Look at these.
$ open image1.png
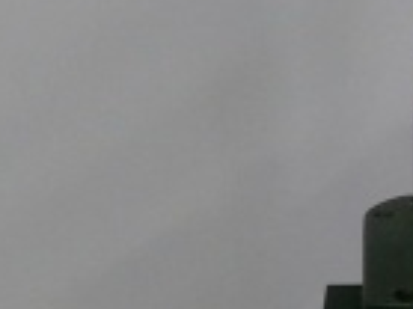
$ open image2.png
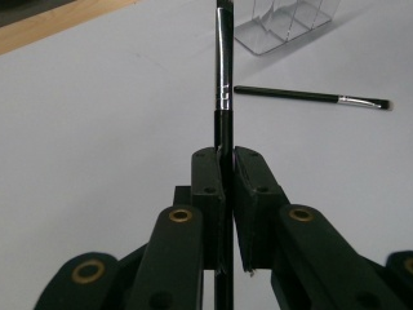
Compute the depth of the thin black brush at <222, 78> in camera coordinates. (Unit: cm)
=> 9.4 cm or so.
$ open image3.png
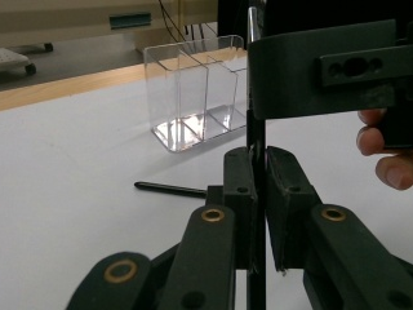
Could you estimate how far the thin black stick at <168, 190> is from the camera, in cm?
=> 28.1 cm, roughly.
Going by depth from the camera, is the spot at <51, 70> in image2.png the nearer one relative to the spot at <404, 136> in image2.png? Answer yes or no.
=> No
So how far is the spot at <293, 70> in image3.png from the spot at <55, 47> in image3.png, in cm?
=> About 231.2 cm apart.
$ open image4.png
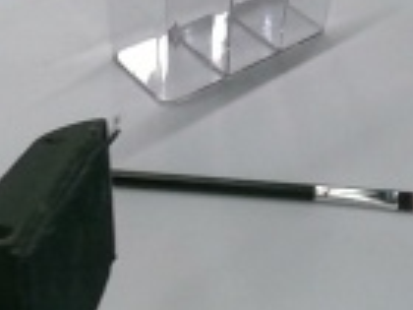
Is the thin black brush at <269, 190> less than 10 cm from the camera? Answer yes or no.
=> No
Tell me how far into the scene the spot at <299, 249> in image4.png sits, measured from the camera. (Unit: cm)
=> Depth: 28.7 cm.
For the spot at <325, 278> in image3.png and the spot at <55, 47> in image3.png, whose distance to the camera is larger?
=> The spot at <55, 47> in image3.png sits farther back.
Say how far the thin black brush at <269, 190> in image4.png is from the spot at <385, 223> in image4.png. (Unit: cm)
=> They're about 5.6 cm apart.
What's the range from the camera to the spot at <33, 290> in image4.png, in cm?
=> The depth is 7.1 cm.
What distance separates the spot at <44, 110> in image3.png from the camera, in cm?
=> The spot at <44, 110> in image3.png sits about 37.7 cm away.
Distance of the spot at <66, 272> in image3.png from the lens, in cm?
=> Around 21.9 cm.
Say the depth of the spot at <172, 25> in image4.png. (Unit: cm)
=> I'd estimate 31.5 cm.
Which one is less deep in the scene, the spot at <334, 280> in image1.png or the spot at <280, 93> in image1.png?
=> Going with the spot at <334, 280> in image1.png.
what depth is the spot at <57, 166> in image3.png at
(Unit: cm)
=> Around 30.2 cm.
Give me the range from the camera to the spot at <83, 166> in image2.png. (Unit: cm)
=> The depth is 23.7 cm.
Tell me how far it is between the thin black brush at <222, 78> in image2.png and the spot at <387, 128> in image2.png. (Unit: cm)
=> That's roughly 23.2 cm.
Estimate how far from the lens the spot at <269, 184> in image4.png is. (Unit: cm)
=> Somewhere near 30.7 cm.
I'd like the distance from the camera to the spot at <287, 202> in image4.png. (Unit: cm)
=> The depth is 30.7 cm.
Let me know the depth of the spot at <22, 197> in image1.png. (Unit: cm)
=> Depth: 19.4 cm.
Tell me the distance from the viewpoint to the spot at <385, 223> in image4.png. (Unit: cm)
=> About 29.9 cm.
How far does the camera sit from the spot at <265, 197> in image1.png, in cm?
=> Around 17.3 cm.
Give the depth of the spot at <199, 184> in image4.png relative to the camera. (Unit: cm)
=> About 30.8 cm.
